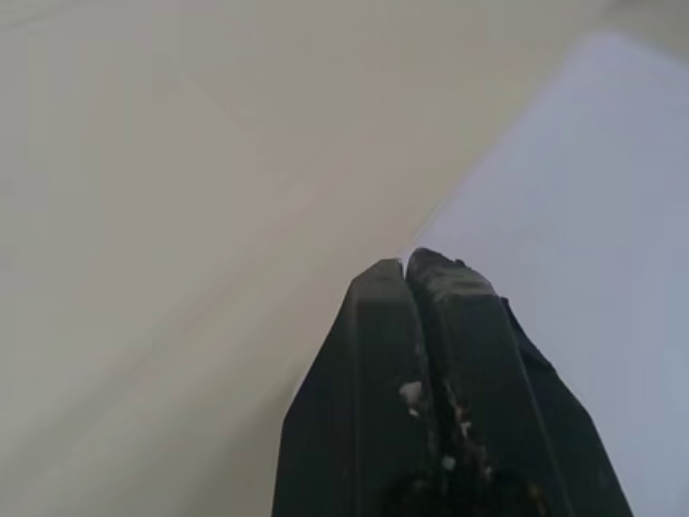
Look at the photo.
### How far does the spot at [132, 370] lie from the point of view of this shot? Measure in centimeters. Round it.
In camera coordinates, the spot at [132, 370] has a depth of 17 centimeters.

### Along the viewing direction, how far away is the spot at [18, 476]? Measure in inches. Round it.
In camera coordinates, the spot at [18, 476] has a depth of 6 inches.

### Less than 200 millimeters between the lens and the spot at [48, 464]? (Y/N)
Y.

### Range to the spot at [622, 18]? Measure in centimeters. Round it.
The spot at [622, 18] sits 28 centimeters from the camera.

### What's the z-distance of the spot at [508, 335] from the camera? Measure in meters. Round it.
Measured from the camera, the spot at [508, 335] is 0.07 meters away.

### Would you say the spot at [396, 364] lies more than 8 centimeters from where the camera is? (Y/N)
N.

